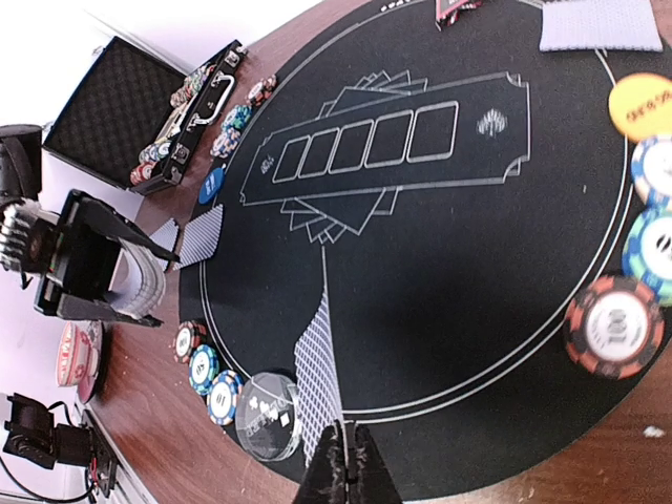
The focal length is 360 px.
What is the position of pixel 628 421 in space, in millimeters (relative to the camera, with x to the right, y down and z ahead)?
(118, 71, 101)

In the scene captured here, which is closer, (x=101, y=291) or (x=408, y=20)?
(x=101, y=291)

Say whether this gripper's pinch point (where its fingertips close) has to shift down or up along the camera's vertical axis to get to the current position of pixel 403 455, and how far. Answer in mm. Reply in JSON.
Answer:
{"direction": "down", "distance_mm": 49}

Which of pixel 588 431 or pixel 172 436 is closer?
pixel 588 431

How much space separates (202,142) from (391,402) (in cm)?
48.5

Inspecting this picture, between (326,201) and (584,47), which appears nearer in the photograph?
(584,47)

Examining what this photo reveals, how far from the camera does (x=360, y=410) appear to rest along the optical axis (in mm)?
182

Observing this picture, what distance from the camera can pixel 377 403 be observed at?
177mm

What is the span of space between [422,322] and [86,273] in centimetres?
25.1

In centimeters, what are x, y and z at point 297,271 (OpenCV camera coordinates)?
(-3.1, 1.6, 25.4)

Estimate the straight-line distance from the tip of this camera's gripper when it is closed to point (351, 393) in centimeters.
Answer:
10.1

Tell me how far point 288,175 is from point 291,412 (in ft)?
0.649

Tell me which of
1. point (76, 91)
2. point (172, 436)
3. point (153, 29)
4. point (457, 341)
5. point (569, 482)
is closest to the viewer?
point (569, 482)

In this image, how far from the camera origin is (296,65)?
0.402 meters

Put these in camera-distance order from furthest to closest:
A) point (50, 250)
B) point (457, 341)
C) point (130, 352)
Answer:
point (130, 352)
point (50, 250)
point (457, 341)

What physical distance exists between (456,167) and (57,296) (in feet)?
0.977

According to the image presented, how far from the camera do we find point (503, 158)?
0.605 ft

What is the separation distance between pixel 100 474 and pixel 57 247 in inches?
13.84

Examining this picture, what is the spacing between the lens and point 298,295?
0.245 m

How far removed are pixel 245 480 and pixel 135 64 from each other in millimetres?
787

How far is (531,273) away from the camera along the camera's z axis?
0.153 m

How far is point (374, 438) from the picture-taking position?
169 millimetres

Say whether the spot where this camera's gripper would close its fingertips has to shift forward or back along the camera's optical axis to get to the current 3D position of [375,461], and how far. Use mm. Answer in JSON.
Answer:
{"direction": "back", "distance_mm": 21}

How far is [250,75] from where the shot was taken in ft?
1.653

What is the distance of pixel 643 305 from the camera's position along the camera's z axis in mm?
104

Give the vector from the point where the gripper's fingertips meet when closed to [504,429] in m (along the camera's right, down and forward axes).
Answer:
(0.071, 0.026, 0.041)

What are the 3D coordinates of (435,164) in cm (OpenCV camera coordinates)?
(5.9, -5.3, 21.4)
